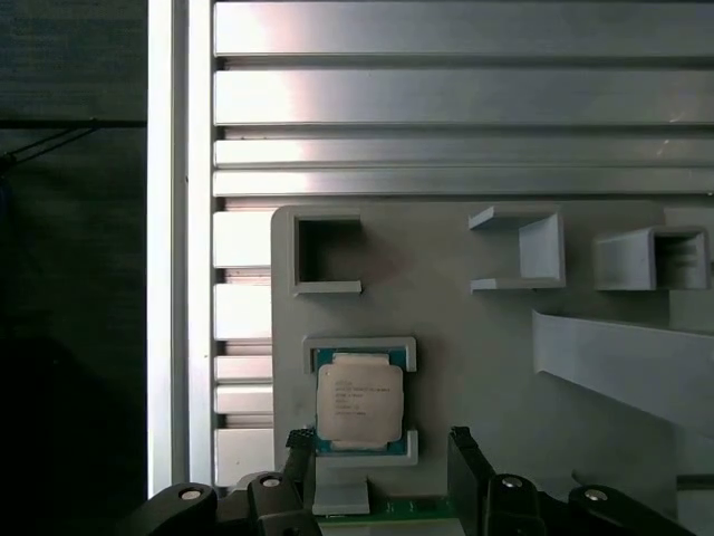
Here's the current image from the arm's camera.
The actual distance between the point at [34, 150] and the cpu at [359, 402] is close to 1125 mm.
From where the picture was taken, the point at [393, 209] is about 242 mm away.
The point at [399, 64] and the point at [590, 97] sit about 111 mm from each other.
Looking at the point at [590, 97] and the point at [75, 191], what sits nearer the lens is the point at [590, 97].
